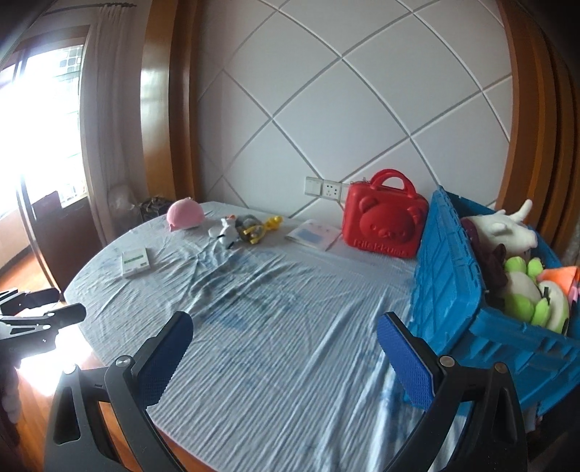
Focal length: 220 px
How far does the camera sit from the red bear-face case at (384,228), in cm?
68.5cm
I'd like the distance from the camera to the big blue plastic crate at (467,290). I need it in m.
0.183m
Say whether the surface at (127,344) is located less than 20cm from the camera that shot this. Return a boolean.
False
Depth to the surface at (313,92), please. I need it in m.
0.757m
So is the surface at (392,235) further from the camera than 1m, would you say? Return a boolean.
False
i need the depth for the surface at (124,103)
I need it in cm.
118.3cm
